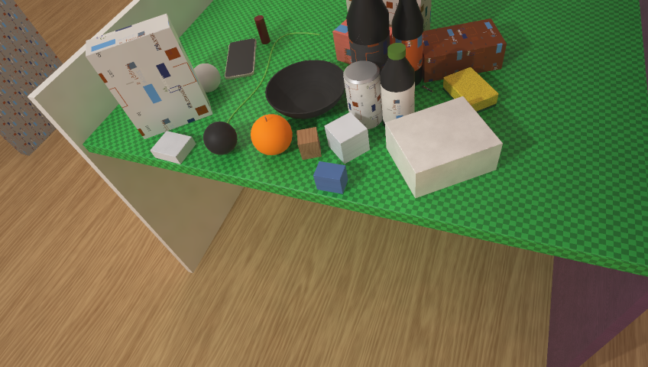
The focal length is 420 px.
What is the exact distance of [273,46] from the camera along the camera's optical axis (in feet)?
3.488

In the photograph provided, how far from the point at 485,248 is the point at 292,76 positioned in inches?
33.01

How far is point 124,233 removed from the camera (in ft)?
5.265

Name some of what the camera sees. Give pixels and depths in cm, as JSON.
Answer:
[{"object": "cylinder", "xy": [262, 29], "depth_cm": 104.6}, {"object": "ball", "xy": [208, 76], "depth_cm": 94.4}, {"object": "block", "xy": [331, 177], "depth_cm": 72.1}, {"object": "sponge", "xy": [471, 89], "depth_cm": 81.1}]

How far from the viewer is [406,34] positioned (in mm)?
793

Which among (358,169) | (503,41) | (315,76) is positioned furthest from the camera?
(315,76)

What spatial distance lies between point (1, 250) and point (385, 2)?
5.620ft

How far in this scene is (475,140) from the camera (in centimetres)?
68.5

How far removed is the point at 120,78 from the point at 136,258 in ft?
2.983

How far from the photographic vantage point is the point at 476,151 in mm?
671

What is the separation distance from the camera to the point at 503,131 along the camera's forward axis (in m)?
0.777

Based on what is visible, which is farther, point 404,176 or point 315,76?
point 315,76

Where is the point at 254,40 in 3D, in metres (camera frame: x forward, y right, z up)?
(1.083, -0.181, 0.368)

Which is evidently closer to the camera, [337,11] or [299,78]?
[299,78]

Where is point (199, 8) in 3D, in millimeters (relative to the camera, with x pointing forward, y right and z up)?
(1225, -365, 510)

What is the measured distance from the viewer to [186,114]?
0.916 metres

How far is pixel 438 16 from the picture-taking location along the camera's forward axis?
3.391 ft

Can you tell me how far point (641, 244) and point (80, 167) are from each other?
2012mm
